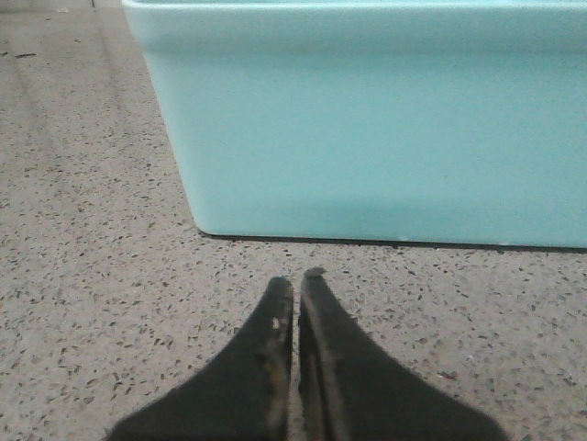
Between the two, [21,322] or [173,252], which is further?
[173,252]

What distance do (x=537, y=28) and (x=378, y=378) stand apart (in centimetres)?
12.5

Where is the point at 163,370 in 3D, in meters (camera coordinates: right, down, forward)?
(-0.044, 0.057, 0.155)

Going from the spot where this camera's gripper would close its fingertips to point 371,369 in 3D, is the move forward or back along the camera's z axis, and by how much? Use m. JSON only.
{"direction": "back", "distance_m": 0.047}

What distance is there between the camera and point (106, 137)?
0.979 feet

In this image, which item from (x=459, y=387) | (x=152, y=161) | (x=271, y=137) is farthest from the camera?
(x=152, y=161)

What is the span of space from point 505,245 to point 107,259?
0.18 meters

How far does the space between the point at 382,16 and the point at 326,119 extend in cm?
4.0

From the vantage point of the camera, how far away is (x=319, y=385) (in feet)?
0.23

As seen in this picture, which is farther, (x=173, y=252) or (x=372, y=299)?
(x=173, y=252)

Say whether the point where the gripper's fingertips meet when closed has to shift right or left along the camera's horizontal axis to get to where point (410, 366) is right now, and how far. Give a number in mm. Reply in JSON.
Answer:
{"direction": "right", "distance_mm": 40}

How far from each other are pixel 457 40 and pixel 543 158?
2.34 inches

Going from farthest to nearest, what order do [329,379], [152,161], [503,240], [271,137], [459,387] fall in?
1. [152,161]
2. [503,240]
3. [271,137]
4. [459,387]
5. [329,379]

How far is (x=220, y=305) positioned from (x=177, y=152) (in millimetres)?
63

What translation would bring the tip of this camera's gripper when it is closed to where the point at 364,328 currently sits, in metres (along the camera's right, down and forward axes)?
(0.027, 0.014, 0.052)

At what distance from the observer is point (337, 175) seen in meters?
0.18

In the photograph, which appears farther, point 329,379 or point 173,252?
point 173,252

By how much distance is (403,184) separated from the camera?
0.594ft

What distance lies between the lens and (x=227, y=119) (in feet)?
0.55

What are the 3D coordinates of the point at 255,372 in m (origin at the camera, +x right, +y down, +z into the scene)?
(-0.006, 0.026, 0.068)

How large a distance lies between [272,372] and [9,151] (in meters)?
0.28

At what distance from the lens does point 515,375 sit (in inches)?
6.00

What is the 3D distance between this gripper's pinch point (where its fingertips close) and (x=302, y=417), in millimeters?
42

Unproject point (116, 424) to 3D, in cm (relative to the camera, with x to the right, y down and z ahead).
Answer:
(-5.5, 6.8, 14.0)

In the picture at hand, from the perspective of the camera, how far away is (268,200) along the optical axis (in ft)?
0.63

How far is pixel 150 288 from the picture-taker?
0.611ft

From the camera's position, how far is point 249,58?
153mm
